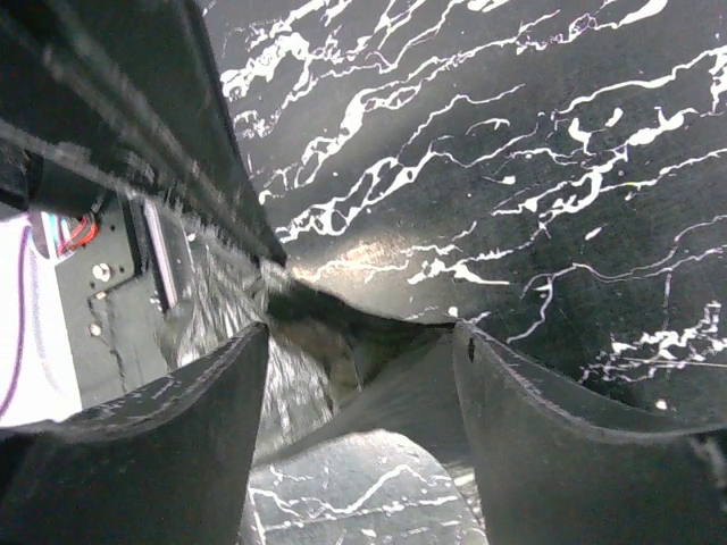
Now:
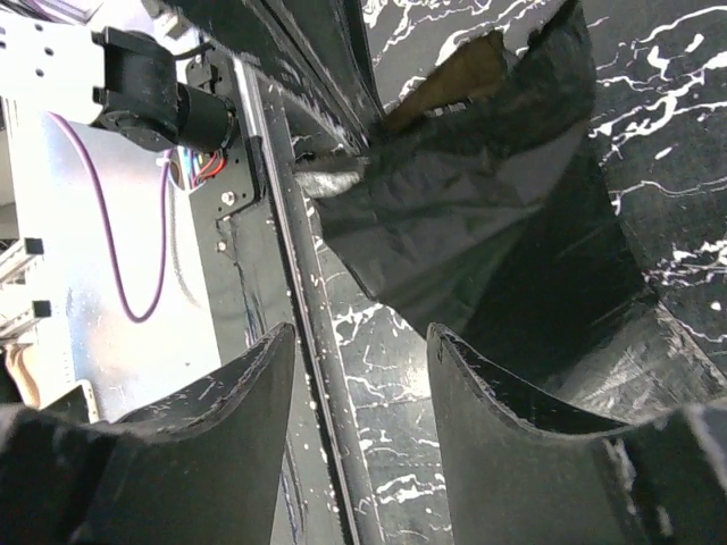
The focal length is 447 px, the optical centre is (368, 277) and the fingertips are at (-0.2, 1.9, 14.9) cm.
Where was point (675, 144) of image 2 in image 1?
[604, 224]
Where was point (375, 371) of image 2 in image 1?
[286, 483]
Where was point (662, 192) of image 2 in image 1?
[596, 276]
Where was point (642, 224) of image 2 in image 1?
[577, 311]
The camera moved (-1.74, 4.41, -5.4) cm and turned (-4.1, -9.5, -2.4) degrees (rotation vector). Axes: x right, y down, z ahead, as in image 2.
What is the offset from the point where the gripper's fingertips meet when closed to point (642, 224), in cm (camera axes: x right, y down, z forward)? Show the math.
In image 1: (577, 311)
Lens distortion: small
With the camera's turn undone = (577, 311) rotated by (4.1, 9.5, 2.4) degrees = (674, 292)
Parallax in y = 292 - 224 = 68 px
Pixels from centre = 292 - 277 = 15 px
Depth = (focal length * move down - pixels from centre * move ahead) / parallax = (447 * 4.41 - 15 * (-5.4)) / 68 = (1971.27 - (-81)) / 68 = 2052.27 / 68 = 30.2 cm
Right of the camera: about 18.8 cm
Down from the camera: about -3.6 cm
Offset = (right, down, depth) - fingertips = (18.8, -3.6, 30.2) - (-0.2, 1.9, 14.9) = (19.0, -5.5, 15.3) cm
Would the fingertips close on that exact spot? no
